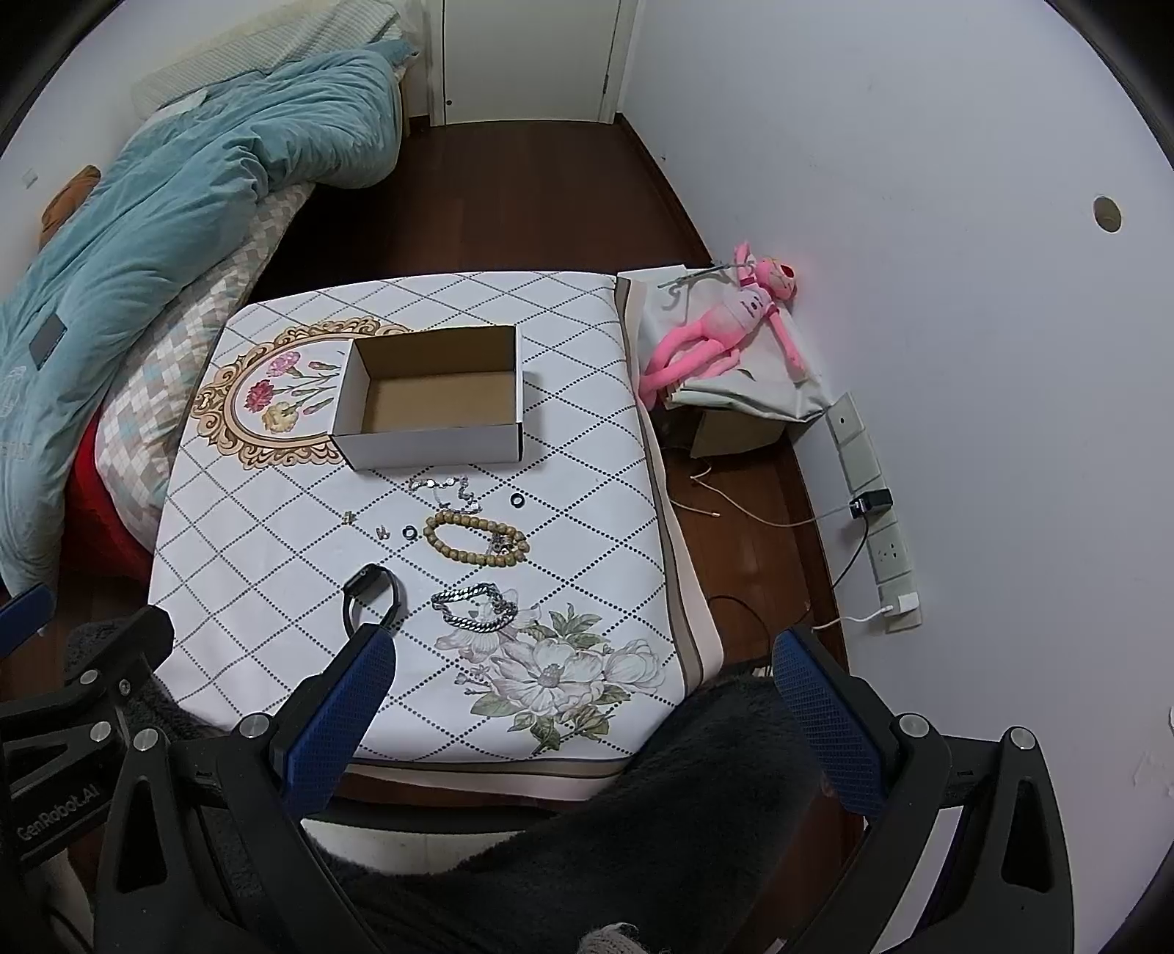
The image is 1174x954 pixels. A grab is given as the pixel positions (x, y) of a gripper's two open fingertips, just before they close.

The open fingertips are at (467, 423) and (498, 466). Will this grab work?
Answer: Yes

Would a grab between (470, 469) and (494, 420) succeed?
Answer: No

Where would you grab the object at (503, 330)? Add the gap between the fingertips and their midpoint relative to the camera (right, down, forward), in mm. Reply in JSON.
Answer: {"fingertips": [[437, 471], [439, 423]], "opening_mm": 49, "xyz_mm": [-132, -47, 394]}

